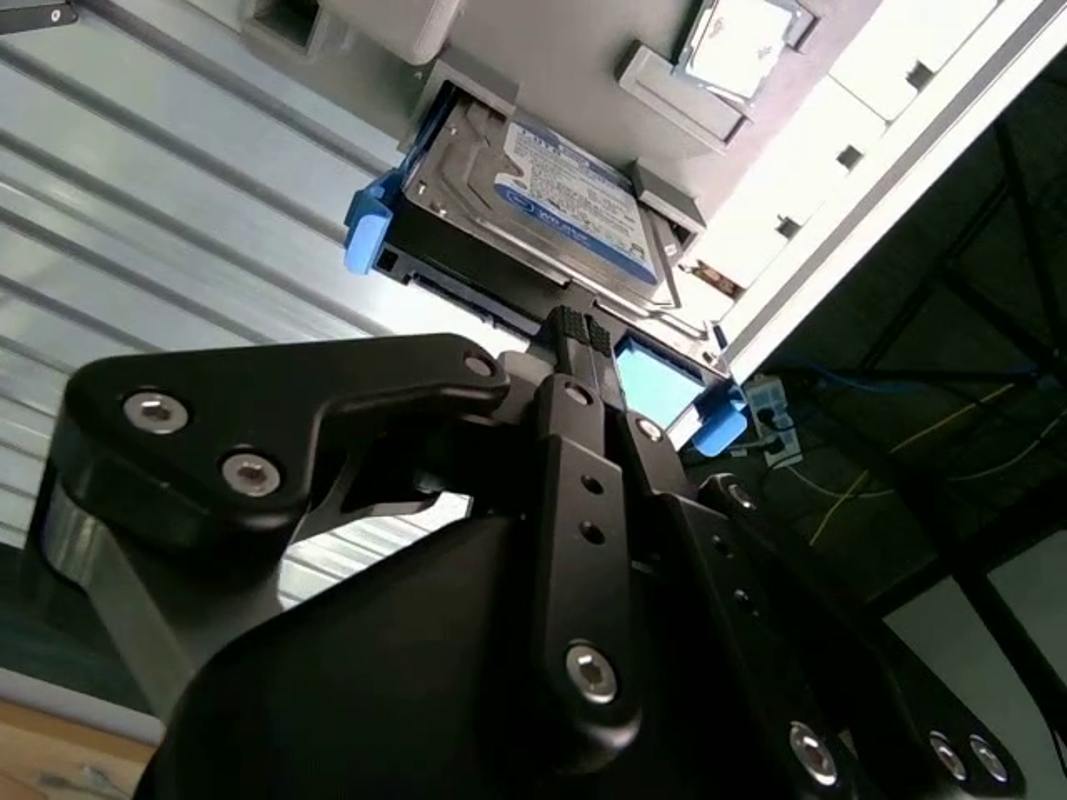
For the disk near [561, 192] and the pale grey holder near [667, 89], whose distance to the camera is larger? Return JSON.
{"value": "pale grey holder"}
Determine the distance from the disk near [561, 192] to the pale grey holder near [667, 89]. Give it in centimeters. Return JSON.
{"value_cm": 8.8}
